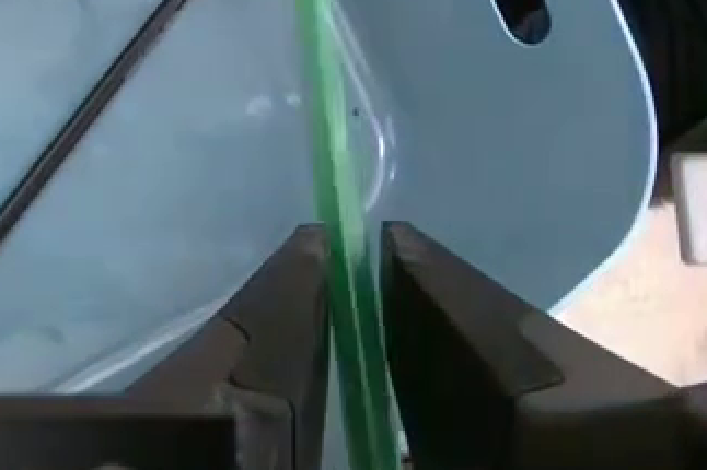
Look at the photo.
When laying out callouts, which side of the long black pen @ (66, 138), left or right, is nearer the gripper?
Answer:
Right.
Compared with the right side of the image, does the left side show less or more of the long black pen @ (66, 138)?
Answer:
More.
